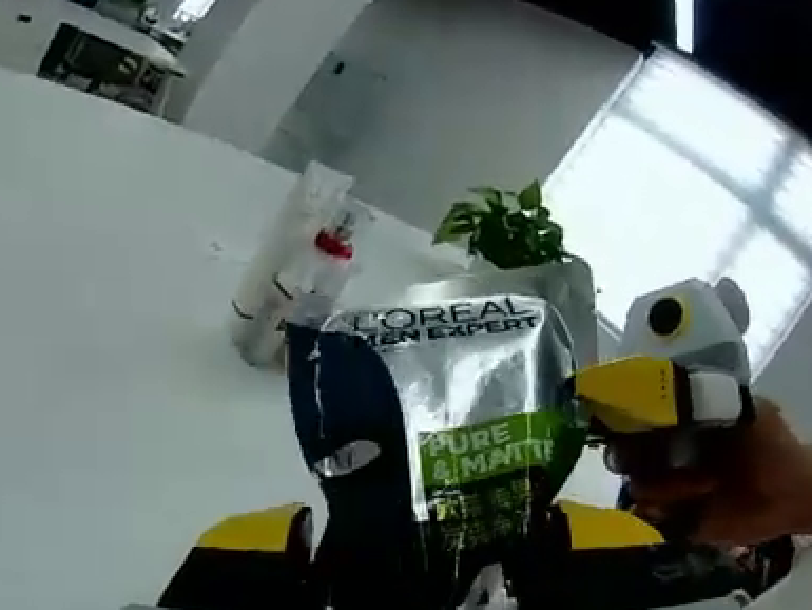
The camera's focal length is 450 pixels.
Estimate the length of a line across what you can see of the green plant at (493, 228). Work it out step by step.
Real span ~ 36.5 cm
Edges: (434, 235), (556, 222)
Span in the image = sqrt((556 - 434)**2 + (235 - 222)**2) = 123 px
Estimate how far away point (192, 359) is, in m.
0.34
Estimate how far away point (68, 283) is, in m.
0.29
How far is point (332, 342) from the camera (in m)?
0.12
